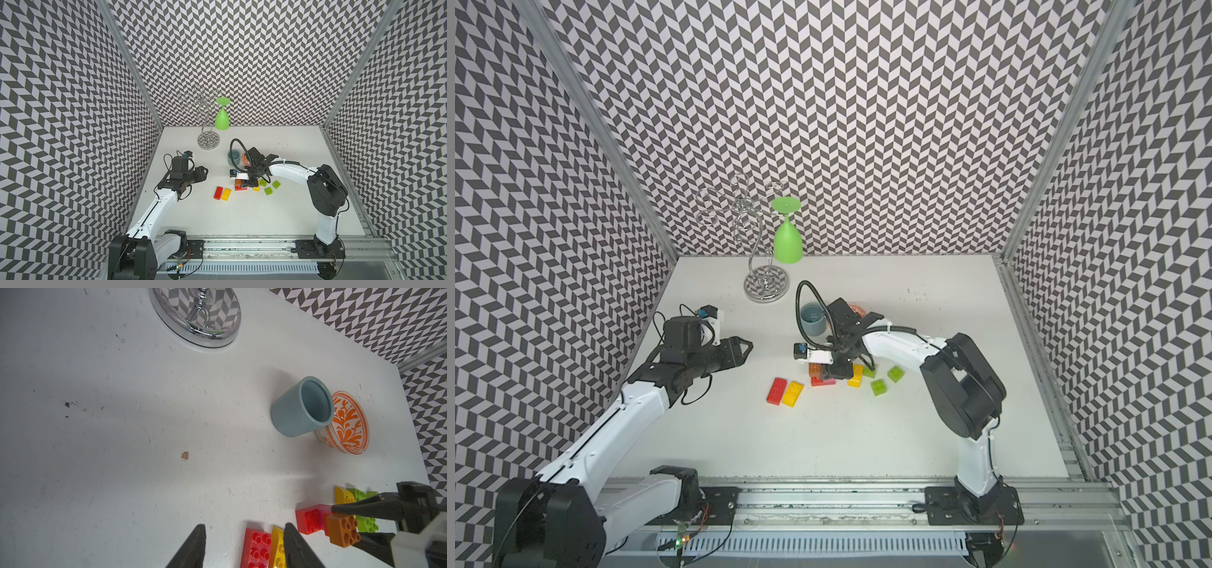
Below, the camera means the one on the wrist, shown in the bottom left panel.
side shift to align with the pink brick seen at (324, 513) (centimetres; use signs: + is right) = 14
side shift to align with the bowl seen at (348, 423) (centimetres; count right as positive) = 24
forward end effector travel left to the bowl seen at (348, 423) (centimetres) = 25
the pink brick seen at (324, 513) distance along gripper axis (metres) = 0.11
